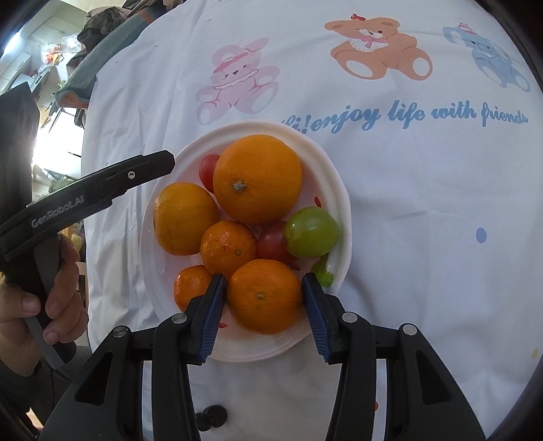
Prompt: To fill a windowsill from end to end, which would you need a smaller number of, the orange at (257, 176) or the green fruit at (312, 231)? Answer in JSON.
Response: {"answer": "the orange"}

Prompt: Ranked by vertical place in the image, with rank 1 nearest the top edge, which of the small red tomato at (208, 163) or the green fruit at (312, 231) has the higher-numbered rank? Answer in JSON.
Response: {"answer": "the green fruit"}

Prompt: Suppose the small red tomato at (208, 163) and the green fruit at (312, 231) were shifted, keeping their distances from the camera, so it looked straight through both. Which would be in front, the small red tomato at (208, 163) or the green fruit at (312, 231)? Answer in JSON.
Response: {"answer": "the green fruit"}

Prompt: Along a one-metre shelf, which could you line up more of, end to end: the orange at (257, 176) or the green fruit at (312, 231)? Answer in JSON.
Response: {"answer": "the green fruit"}

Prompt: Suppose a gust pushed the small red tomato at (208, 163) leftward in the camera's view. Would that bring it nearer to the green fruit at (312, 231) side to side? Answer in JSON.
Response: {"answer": "no"}

